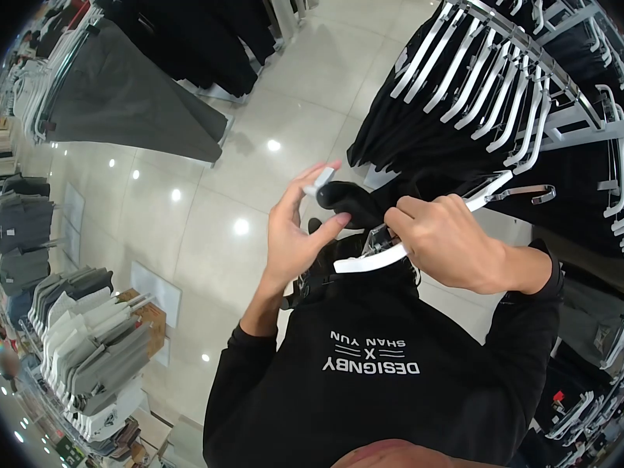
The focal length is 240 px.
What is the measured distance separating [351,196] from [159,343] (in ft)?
7.441

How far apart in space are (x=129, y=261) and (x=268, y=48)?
205.7 centimetres

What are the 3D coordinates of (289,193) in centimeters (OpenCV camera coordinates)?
(-2.6, -4.7, 27.6)

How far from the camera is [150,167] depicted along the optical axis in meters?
1.579

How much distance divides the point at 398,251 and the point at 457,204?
7.0 centimetres

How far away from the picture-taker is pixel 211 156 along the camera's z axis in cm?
119.8

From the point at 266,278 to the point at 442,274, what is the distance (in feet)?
0.692

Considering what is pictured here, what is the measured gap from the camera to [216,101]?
151.8 centimetres

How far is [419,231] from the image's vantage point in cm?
17.7

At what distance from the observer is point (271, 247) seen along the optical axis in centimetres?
28.6

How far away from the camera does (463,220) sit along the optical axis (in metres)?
0.180

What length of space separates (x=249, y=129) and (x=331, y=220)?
1492mm

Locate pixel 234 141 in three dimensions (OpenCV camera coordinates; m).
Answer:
(-0.543, -0.641, 1.512)

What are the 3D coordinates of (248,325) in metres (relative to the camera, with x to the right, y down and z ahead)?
(-0.106, 0.149, 0.362)

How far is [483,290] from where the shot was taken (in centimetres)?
18.1

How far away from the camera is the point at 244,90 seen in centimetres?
121.9

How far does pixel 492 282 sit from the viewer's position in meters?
0.177
